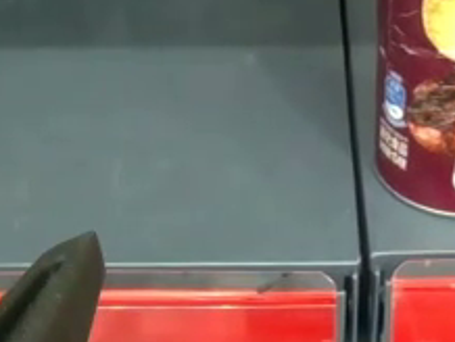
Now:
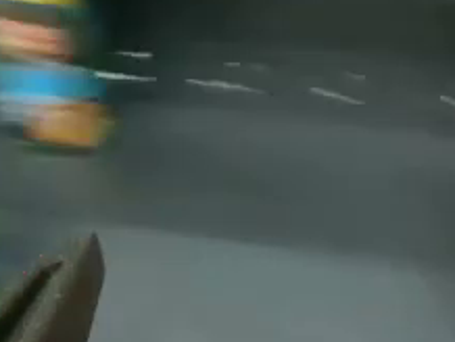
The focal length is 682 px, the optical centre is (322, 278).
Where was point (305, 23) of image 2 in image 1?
out of view
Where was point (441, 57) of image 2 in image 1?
out of view
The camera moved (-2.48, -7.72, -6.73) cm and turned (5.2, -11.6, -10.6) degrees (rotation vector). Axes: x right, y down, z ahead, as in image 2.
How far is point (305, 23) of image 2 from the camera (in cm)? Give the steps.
Match in image 1: out of view, so can't triangulate
Estimated depth ≈ 46.9 cm
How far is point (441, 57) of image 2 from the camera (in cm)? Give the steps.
Match in image 1: out of view, so can't triangulate
Estimated depth ≈ 46.5 cm
